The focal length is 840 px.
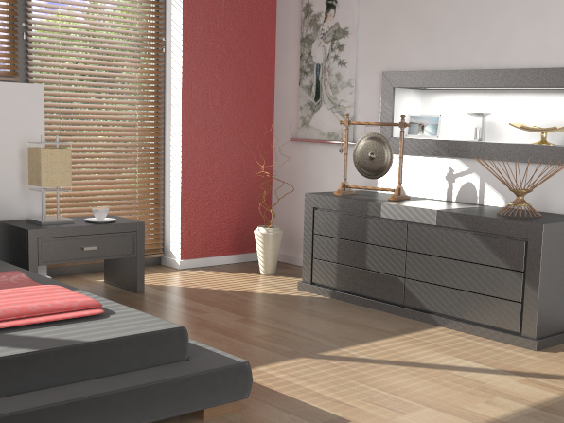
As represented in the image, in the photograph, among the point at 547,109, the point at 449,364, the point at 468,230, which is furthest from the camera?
the point at 547,109

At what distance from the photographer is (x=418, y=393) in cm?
326

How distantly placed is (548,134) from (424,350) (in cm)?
163

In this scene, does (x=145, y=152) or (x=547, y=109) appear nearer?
(x=547, y=109)

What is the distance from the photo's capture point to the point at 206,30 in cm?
579

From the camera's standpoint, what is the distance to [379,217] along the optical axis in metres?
4.71

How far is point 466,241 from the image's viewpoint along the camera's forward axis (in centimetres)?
422

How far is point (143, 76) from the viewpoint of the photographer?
5.72 meters

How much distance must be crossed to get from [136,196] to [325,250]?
152 centimetres

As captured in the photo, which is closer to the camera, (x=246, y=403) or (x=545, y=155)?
(x=246, y=403)

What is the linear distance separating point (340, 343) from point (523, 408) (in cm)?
110

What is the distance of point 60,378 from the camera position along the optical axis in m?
2.71

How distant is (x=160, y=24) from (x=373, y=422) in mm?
3655

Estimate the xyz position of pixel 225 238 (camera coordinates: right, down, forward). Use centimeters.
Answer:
(-40, 20, 606)

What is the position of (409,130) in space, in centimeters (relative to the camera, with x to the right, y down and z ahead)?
(81, -52, 531)

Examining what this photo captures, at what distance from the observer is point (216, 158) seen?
19.5 ft

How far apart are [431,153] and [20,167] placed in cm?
241

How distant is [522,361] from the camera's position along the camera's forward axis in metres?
3.74

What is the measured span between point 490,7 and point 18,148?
2806 mm

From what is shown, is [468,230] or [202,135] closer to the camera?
[468,230]

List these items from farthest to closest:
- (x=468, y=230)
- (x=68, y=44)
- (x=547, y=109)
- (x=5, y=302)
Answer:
(x=68, y=44) → (x=547, y=109) → (x=468, y=230) → (x=5, y=302)

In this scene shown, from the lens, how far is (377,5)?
212 inches

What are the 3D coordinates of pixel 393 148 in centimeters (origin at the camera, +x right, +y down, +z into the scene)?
(71, -40, 531)
